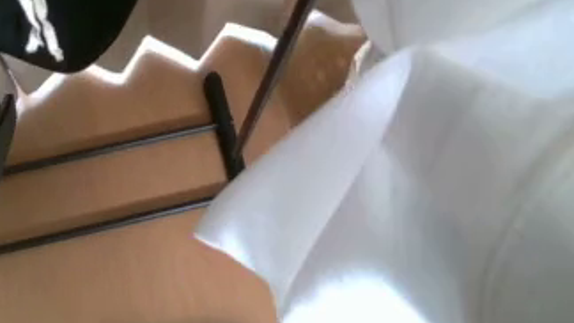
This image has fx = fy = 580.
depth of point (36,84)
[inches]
44.0 in
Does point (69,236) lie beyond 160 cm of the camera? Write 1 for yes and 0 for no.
0
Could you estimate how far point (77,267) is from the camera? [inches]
43.4 in
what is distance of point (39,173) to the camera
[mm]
1114 mm
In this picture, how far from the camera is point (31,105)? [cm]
115.2 cm
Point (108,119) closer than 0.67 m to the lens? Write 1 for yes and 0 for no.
0
